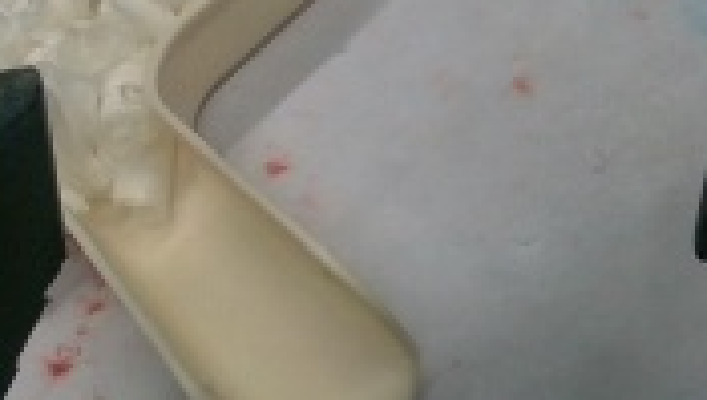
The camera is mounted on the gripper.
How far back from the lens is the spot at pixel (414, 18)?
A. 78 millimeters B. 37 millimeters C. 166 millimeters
C. 166 millimeters

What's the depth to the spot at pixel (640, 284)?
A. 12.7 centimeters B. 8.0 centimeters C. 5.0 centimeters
A. 12.7 centimeters

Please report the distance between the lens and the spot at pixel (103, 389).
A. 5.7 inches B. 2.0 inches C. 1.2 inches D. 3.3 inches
A. 5.7 inches

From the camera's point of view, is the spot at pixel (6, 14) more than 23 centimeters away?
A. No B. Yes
A. No

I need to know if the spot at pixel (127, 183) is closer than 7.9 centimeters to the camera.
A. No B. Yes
A. No

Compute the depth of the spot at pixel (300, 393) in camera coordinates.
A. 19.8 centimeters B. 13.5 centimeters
B. 13.5 centimeters

